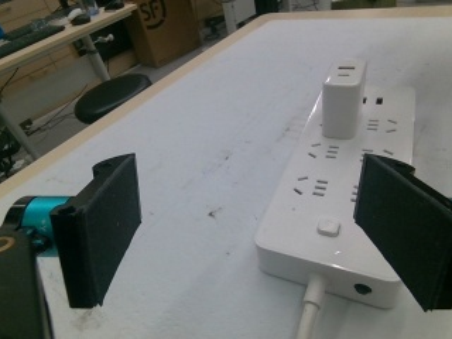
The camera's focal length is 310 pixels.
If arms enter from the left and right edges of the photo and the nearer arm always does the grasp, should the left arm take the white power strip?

No.

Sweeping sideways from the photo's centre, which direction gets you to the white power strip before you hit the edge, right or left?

Right.

